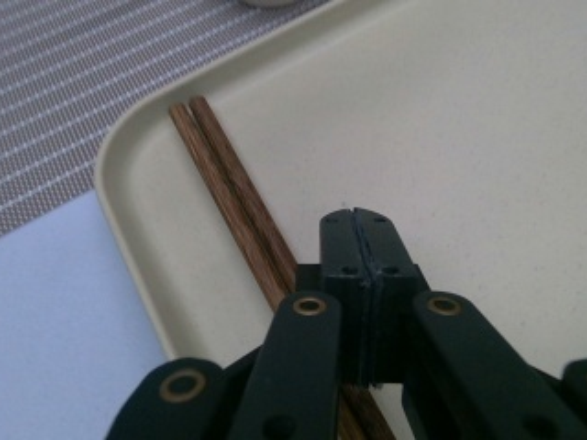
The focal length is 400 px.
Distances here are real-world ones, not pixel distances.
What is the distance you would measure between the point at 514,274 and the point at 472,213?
23mm

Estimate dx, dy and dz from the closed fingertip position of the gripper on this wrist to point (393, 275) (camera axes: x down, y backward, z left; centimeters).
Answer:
(0.3, 3.7, -0.5)

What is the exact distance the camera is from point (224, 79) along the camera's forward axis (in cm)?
16.5

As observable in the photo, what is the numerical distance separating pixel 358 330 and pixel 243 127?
0.10 m

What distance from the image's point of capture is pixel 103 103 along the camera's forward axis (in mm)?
177

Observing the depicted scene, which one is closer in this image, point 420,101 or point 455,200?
point 455,200

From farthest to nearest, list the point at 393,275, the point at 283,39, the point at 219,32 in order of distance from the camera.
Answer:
the point at 219,32, the point at 283,39, the point at 393,275

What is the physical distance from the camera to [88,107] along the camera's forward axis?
17.7 cm

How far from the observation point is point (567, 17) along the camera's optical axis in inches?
6.47

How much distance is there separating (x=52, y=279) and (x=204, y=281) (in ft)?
0.18

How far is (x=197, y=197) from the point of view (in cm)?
14.7

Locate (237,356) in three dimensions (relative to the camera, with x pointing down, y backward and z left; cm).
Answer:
(4.1, -12.0, 1.7)

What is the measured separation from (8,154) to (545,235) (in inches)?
8.21

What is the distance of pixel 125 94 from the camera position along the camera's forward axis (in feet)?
0.58

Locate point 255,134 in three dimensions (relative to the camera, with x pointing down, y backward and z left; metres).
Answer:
(-0.033, -0.157, 0.015)

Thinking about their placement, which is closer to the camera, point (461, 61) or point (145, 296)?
point (145, 296)

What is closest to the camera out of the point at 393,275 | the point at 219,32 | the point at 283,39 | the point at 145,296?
the point at 393,275

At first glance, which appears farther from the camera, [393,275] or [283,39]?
[283,39]

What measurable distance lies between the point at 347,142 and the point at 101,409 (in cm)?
12.0

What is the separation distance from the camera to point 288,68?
0.556 ft

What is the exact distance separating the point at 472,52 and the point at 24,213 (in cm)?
19.0

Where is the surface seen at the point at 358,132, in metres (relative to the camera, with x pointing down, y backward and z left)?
(-0.033, -0.151, -0.025)

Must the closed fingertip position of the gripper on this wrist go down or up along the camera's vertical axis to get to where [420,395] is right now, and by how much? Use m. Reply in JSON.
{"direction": "down", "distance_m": 0.024}

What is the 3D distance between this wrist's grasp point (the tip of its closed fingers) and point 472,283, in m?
0.04

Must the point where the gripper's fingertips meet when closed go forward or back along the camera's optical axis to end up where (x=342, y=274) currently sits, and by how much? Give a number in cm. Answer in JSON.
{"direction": "back", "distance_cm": 3.5}

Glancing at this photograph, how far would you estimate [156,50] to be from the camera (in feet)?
0.61

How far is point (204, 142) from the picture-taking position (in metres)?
0.15
